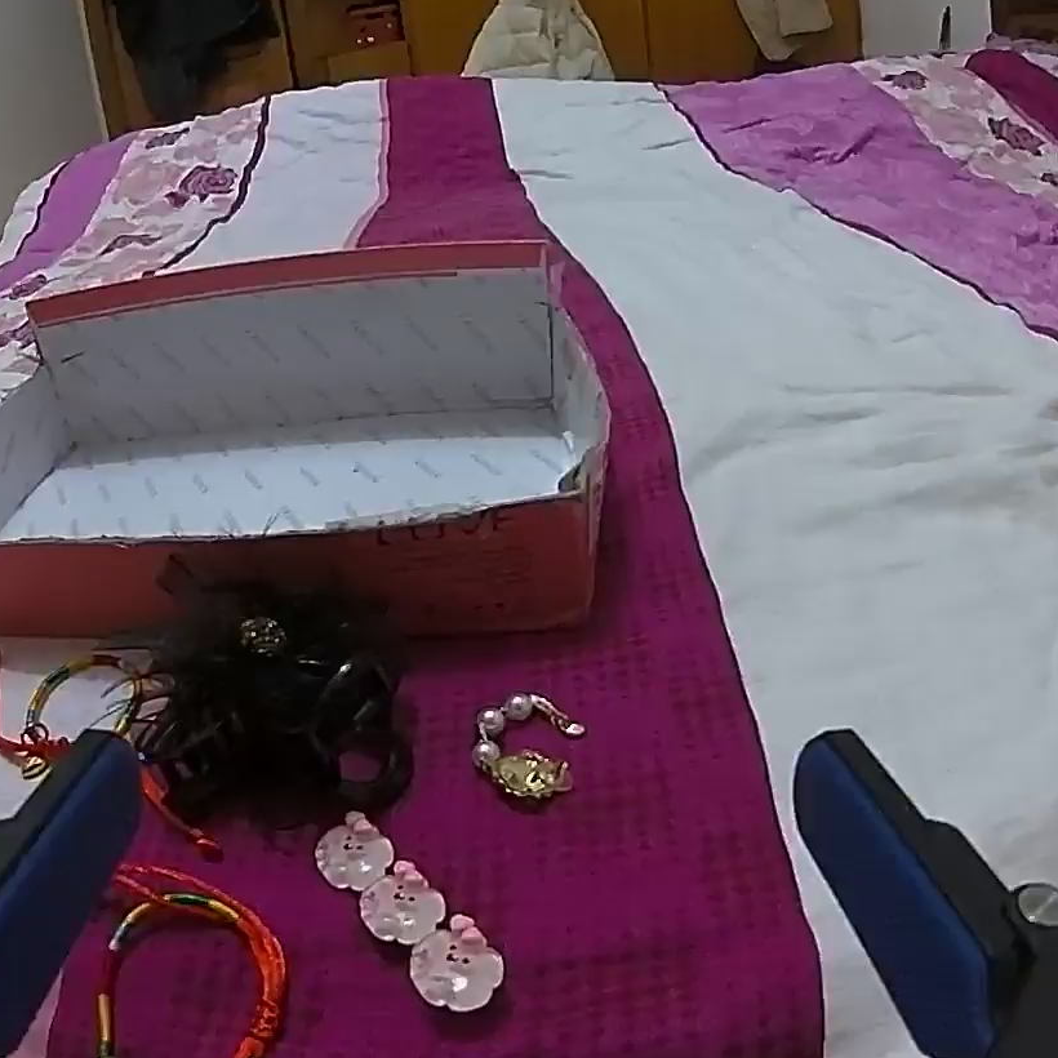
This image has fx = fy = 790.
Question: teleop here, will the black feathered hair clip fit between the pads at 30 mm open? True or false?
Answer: False.

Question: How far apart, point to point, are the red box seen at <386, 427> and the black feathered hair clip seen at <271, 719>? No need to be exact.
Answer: Approximately 212 mm.

